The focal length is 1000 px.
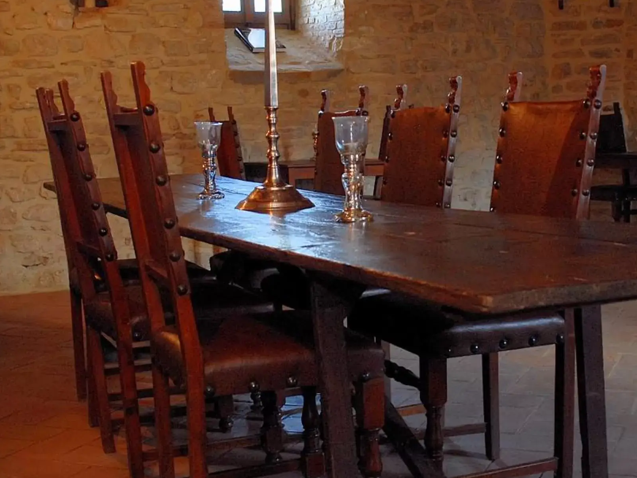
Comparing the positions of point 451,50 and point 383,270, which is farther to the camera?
point 451,50

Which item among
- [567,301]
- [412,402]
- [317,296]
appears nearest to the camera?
[567,301]

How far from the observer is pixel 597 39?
7.42 meters

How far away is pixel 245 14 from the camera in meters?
6.97

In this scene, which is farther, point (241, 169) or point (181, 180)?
point (241, 169)

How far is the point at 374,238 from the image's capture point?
209cm

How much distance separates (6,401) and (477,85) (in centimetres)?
472

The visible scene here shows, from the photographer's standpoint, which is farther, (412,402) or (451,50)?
(451,50)

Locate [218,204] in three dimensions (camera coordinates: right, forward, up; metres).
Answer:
(-0.31, 3.05, 0.10)

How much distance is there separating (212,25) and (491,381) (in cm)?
414

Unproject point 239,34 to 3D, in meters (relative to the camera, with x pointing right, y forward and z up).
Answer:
(-0.54, 6.84, 1.40)

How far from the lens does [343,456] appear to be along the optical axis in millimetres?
1949

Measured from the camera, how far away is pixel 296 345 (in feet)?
6.96

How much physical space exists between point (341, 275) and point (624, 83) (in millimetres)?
6192

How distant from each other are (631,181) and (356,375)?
5552 mm

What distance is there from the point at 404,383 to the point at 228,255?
3.94 ft

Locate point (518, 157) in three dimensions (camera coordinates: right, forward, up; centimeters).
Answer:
(56, 281, 23)

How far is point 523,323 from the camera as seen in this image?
91.6 inches

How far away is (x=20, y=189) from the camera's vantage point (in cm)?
591

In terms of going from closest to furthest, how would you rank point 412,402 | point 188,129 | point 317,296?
point 317,296
point 412,402
point 188,129

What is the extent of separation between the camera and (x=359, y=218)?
2.44 meters

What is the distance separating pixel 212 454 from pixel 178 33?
3.84 meters

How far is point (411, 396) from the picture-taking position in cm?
362
